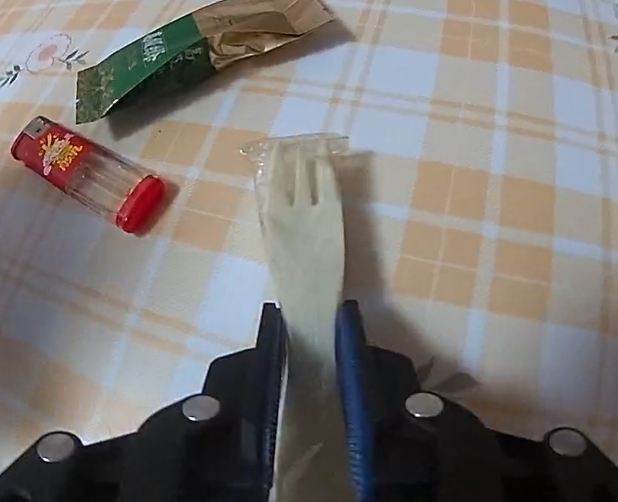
Operator: How far does the wrapped plastic fork near (304, 241) lie from the point of view of this shot?
A: 135 millimeters B: 22 millimeters C: 74 millimeters D: 41 millimeters
Robot: A
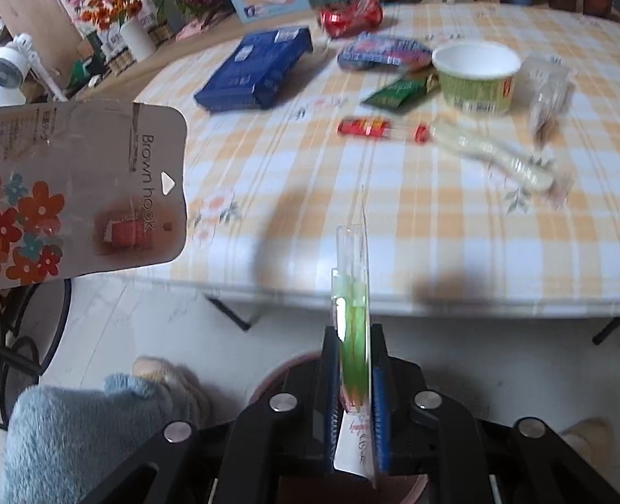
Operator: How far does the marker package near (352, 309) lie from the point of view of this shot?
A: 192 millimeters B: 117 millimeters
Robot: B
